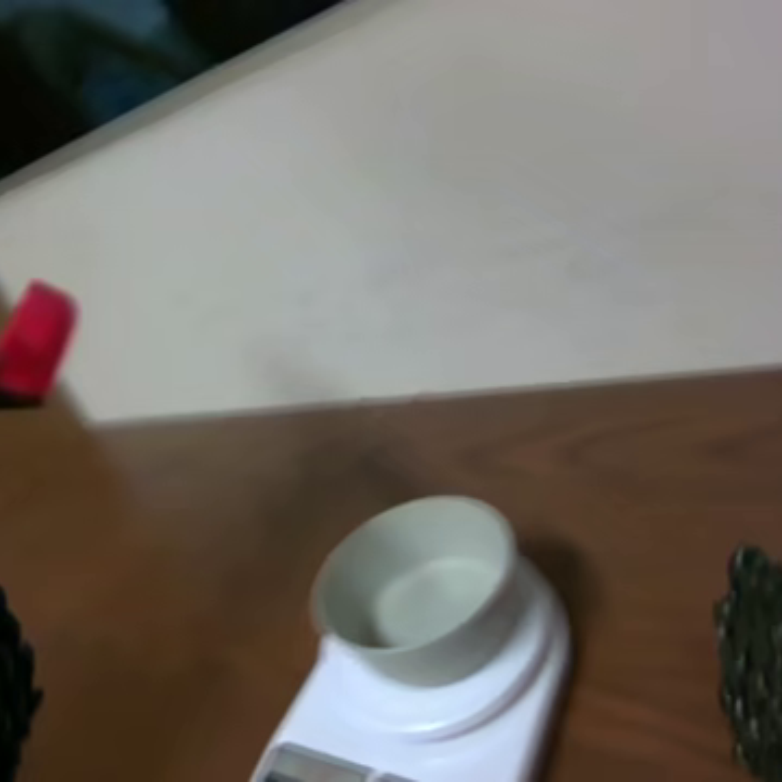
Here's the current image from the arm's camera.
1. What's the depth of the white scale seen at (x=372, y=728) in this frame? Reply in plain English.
Roughly 392 mm from the viewpoint.
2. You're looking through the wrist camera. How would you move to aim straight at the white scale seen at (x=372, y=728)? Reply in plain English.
Correction is 9 mm right and 265 mm down.
